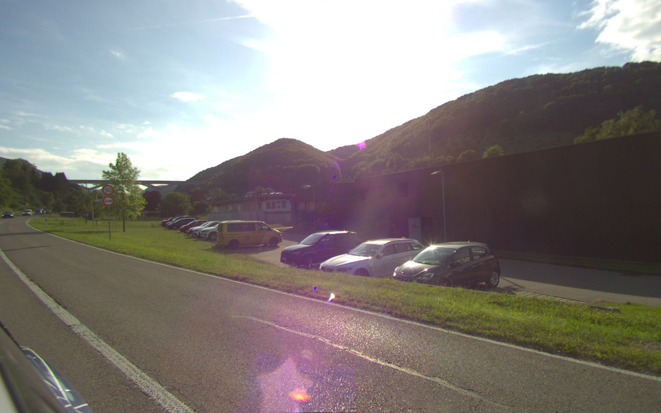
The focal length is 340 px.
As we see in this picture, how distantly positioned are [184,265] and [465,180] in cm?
1909

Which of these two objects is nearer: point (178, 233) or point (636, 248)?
point (636, 248)

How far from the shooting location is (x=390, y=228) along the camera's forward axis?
29.6m

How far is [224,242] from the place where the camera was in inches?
943

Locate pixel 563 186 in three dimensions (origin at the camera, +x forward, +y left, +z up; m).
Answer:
(17.90, -12.41, 0.95)

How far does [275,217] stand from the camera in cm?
5824

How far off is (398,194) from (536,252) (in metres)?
11.5

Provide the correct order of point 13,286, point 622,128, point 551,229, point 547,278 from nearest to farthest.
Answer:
point 13,286
point 547,278
point 551,229
point 622,128

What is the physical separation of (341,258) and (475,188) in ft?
44.2

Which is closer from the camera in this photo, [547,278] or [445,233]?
[547,278]

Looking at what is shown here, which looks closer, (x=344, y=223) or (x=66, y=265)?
(x=66, y=265)

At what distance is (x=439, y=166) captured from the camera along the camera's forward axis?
24.6 m

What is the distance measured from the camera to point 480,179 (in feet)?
71.8

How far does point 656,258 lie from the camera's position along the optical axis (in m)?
15.0

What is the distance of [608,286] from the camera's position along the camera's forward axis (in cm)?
1109

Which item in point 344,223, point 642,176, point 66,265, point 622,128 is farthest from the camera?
point 622,128

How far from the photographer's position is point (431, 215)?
83.7 feet

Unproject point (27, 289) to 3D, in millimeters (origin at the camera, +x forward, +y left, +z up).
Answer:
(6768, 5876, -1617)

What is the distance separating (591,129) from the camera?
58.1 metres

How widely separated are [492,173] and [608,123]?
4290cm

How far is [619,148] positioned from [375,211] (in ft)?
58.8

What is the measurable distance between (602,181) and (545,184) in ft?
8.37

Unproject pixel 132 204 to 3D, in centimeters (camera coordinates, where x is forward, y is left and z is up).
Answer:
(3535, 1989, 5)
